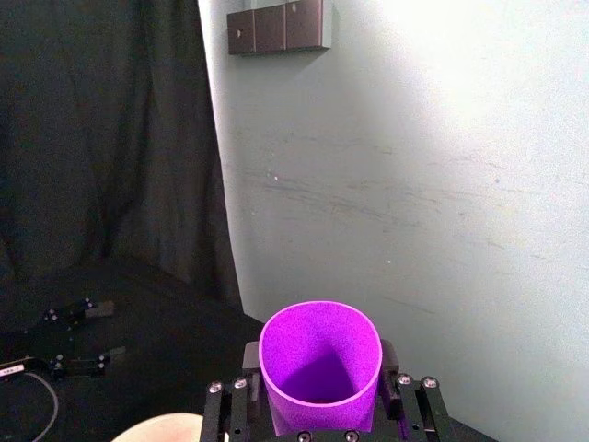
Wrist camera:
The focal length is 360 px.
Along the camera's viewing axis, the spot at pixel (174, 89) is 87.9 centimeters out.
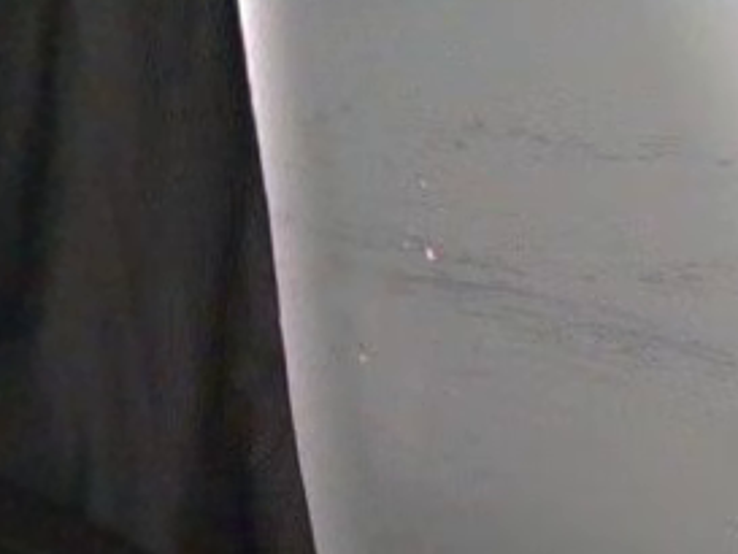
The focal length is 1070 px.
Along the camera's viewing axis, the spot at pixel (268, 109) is 102.9 centimeters out.
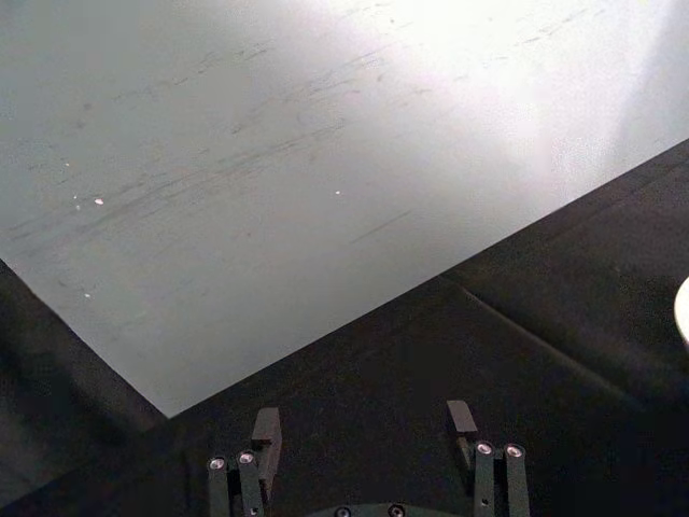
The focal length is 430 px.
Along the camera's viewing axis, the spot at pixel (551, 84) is 76.2 centimeters out.
